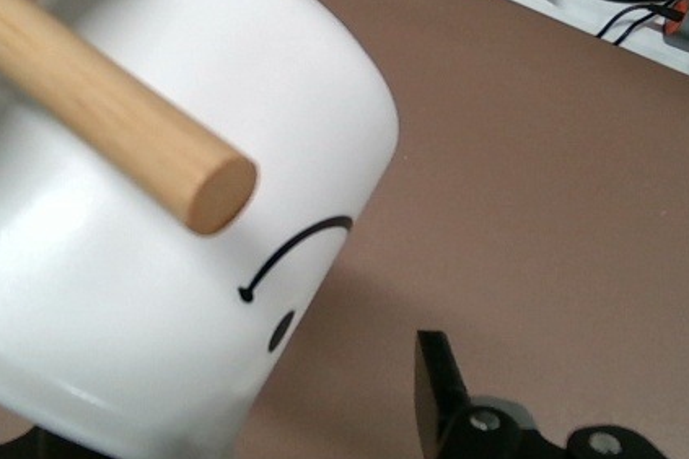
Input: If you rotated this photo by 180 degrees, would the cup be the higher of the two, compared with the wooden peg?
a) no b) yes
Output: b)
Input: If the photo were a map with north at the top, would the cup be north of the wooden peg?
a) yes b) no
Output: b)
